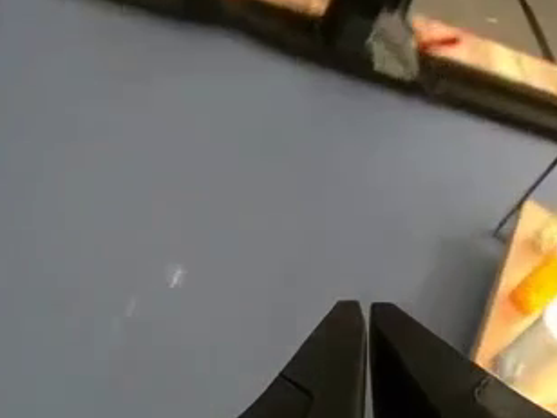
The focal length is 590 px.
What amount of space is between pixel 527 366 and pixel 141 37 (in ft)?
1.367

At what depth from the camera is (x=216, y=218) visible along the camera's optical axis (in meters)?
0.427

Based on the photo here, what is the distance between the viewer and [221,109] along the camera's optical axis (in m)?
0.506

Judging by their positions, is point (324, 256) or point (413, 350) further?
point (324, 256)

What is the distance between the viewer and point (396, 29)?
587 millimetres

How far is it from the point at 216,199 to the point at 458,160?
0.251 meters

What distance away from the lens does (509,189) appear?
551mm

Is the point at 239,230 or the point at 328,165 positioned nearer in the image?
the point at 239,230

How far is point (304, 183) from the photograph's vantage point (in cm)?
47.6

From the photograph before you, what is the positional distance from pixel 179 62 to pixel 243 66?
0.192 feet

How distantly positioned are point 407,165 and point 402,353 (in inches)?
18.24

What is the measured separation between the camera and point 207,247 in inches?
16.06

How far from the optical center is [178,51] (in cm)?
54.1

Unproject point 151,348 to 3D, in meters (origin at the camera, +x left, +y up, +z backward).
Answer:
(0.074, -0.081, -0.348)

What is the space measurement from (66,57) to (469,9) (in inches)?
101.82

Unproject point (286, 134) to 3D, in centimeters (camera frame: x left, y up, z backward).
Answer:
(-0.8, 6.3, -50.9)

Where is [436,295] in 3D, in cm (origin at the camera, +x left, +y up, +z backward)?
(-12.0, -6.6, -43.7)

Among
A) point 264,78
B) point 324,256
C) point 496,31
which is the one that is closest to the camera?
point 324,256

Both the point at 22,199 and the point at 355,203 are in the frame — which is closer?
the point at 22,199

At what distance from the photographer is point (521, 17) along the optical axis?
112.11 inches

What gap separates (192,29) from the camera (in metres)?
0.567

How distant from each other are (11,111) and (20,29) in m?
0.098

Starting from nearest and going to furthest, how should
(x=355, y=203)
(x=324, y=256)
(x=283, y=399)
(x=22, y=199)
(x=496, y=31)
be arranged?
1. (x=283, y=399)
2. (x=22, y=199)
3. (x=324, y=256)
4. (x=355, y=203)
5. (x=496, y=31)
